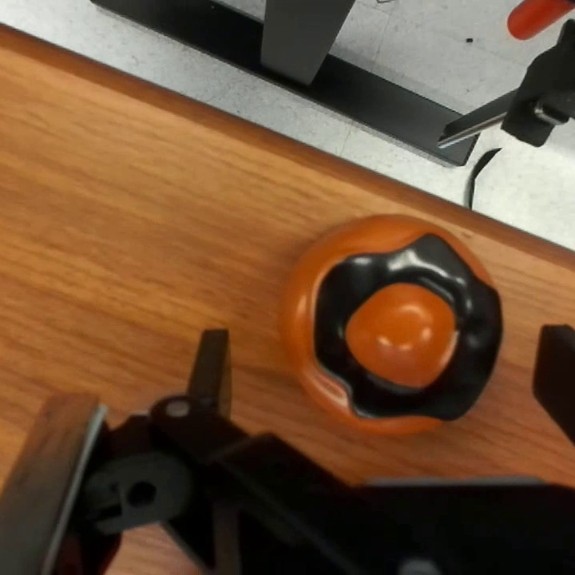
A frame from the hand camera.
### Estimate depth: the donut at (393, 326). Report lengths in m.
It's roughly 0.17 m from the lens.

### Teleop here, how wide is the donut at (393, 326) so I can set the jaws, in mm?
About 67 mm, judging by the image.

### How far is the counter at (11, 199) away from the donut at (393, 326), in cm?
Straight line: 12 cm.

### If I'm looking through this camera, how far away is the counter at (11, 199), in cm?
18 cm or so.

